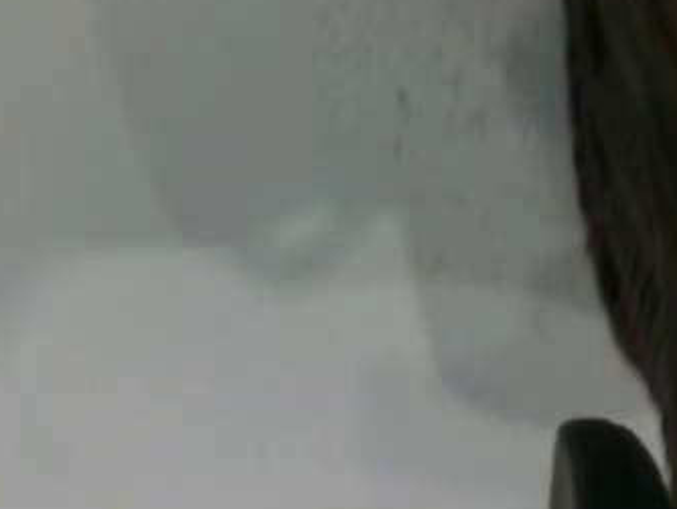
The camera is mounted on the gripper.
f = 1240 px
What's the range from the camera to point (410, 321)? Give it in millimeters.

257

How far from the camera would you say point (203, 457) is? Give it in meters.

0.255

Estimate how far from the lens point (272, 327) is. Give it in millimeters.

249

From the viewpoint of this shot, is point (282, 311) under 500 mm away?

yep

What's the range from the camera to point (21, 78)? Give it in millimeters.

218

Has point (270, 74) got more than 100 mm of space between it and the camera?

yep

